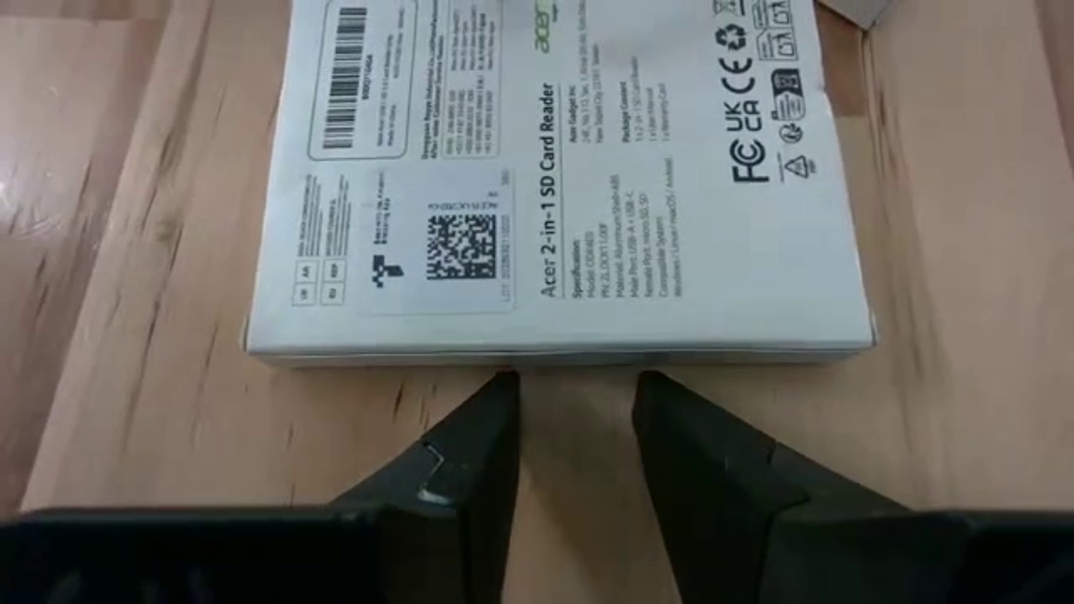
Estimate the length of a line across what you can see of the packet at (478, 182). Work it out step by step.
True size ≈ 10.9 cm
Edge pixels: (269, 182), (844, 182)
Size in the image = 844 - 269 = 575 px
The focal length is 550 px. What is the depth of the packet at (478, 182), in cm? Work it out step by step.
Distance = focal length · true size / size in the image = 550 · 10.9 / 575 = 10.4 cm
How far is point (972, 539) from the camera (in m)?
0.04
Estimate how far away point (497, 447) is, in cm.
7.4
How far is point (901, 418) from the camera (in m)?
0.11
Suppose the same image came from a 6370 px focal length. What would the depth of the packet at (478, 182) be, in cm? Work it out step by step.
Distance = focal length · true size / size in the image = 6370 · 10.9 / 575 = 120.8 cm
